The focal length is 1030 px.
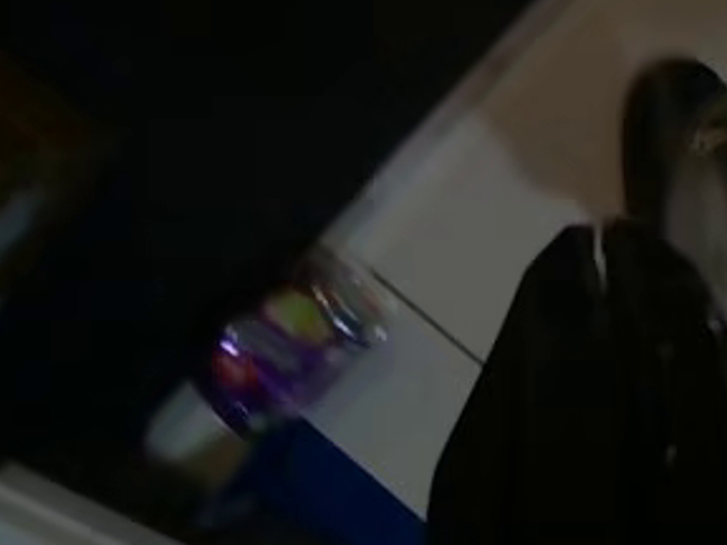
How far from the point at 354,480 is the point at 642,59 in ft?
0.93

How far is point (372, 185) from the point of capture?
572 mm

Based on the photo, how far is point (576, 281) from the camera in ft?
0.31

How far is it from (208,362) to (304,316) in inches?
2.04

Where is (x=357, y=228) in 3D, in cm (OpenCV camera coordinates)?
(-0.3, -2.5, 57.8)

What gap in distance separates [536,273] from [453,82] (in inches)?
18.50

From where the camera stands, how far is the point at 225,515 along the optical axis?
561 mm

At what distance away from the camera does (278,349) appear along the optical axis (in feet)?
1.77

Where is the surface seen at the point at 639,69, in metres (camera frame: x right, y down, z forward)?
(0.151, -0.111, 0.543)

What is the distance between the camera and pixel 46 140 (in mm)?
472

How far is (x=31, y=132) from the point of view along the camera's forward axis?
46.8cm

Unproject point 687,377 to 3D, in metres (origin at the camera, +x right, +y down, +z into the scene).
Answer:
(0.026, 0.008, 0.080)

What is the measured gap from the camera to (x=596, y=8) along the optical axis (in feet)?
1.76

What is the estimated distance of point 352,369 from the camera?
0.59m

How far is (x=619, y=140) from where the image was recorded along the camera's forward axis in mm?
557
